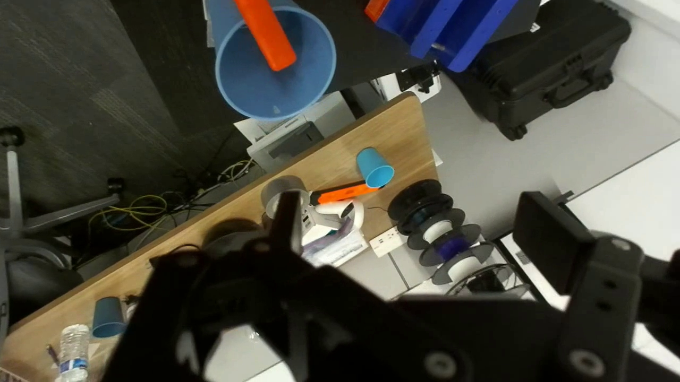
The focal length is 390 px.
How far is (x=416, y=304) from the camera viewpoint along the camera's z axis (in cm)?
8.0

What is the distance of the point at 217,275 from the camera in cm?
10.5

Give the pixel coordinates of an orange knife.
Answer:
[342, 192]

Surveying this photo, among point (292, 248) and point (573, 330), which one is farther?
point (292, 248)

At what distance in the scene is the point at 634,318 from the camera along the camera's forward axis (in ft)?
0.277

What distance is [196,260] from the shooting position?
10.3 cm

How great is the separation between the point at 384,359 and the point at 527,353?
1.18 inches

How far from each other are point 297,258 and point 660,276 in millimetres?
104

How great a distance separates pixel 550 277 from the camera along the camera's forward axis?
0.135m

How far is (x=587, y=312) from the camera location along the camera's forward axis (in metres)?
0.081

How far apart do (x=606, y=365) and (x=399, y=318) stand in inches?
1.42

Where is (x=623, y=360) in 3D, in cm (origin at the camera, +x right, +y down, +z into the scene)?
(5.2, 3.1, 7.2)

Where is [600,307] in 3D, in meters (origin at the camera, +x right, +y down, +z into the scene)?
(0.055, 0.025, 0.084)

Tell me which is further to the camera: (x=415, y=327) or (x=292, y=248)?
(x=292, y=248)

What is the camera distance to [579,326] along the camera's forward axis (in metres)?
0.076

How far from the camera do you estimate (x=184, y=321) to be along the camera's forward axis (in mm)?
83
